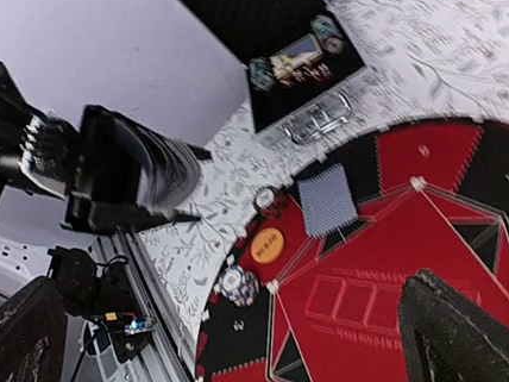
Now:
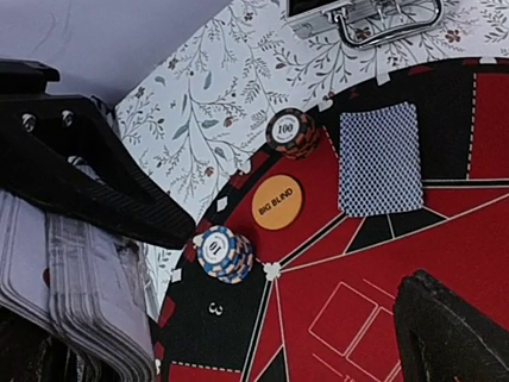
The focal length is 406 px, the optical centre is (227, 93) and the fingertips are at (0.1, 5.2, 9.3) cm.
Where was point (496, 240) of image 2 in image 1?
[407, 220]
